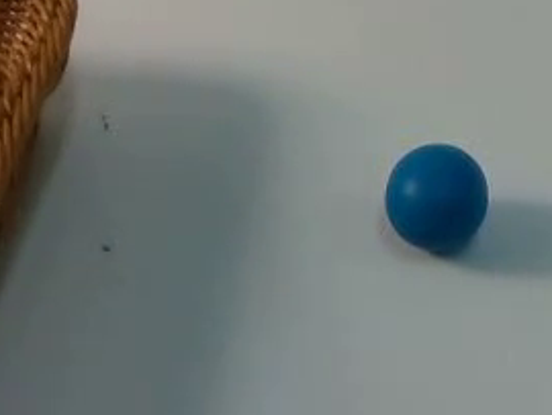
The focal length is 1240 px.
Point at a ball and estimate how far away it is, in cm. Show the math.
Pixel: (434, 197)
Opposite edges: (412, 246), (460, 149)
Apparent size = sqrt((460 - 412)^2 + (246 - 149)^2) = 108 px
Physical size ≈ 4.2 cm
Depth = focal length * physical size / apparent size = 1240 * 4.2 / 108 = 48.2 cm
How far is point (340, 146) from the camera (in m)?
0.540
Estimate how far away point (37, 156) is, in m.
0.532
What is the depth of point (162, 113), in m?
0.551
